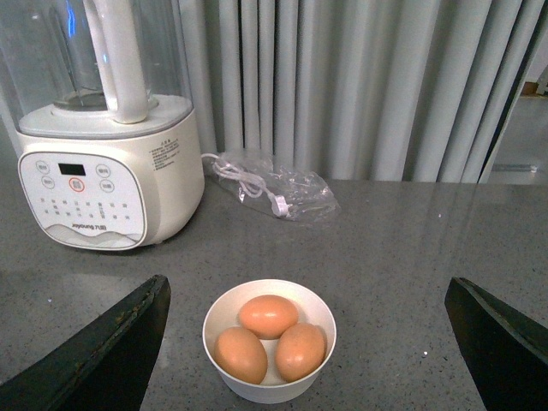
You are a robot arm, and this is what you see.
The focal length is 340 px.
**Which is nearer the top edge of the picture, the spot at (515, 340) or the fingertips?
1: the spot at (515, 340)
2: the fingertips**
2

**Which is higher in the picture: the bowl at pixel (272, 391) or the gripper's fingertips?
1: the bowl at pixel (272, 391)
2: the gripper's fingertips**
2

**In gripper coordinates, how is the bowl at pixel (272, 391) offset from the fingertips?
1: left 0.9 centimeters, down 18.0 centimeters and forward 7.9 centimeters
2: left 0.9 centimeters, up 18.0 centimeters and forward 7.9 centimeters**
1

